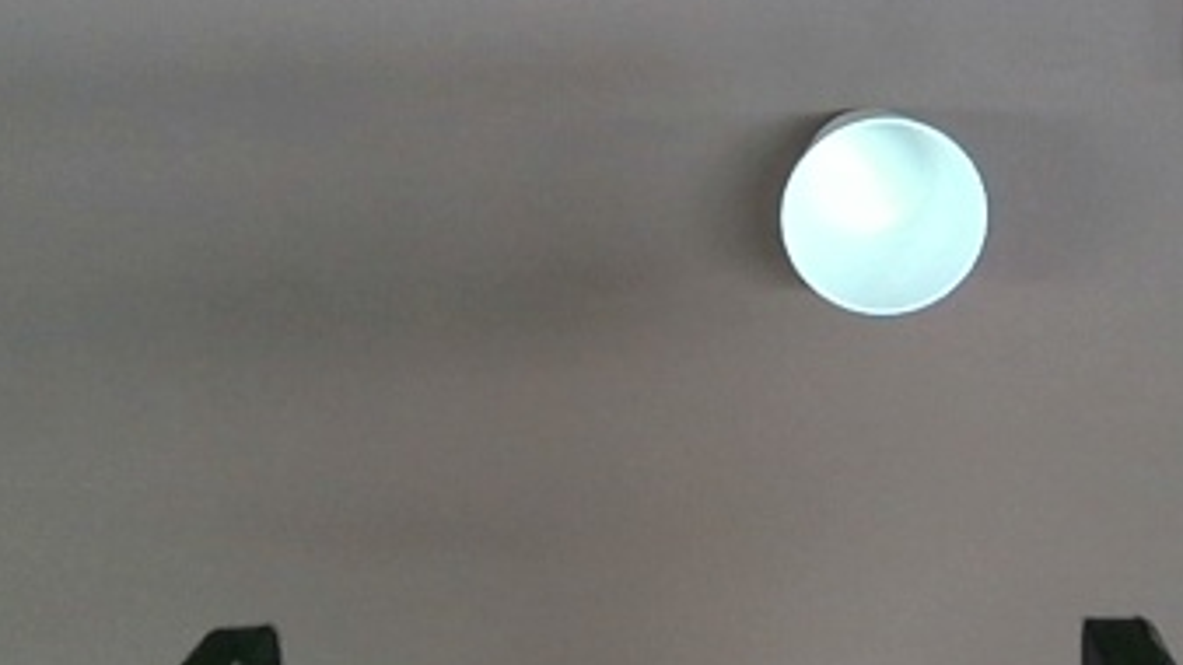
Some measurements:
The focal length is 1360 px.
Planning a pinch grasp on the white cup at (883, 211): how wide is it in cm? No need to be exact.
Answer: 8 cm
Quick one: depth of the white cup at (883, 211) in cm? No need to be exact.
Answer: 57 cm
